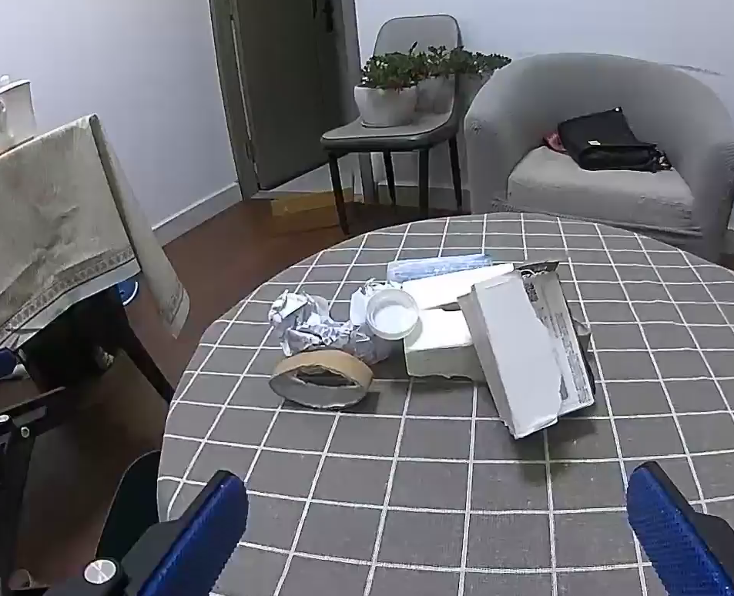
Operator: How far back from the lens is the spot at pixel x=396, y=70?
A: 77 cm
B: 135 cm
C: 44 cm
Robot: B
Operator: How far back from the lens is the spot at pixel x=396, y=519?
A: 45 cm
B: 21 cm
C: 5 cm
D: 10 cm
Robot: B
Operator: How far back from the lens is the spot at pixel x=61, y=520?
A: 18 cm
B: 39 cm
C: 82 cm
D: 9 cm
Robot: C
Operator: How far back from the lens is the spot at pixel x=671, y=390?
A: 13 cm
B: 7 cm
C: 25 cm
Robot: C
Operator: How far back from the lens is the spot at pixel x=72, y=292?
A: 69 cm
B: 35 cm
Robot: A
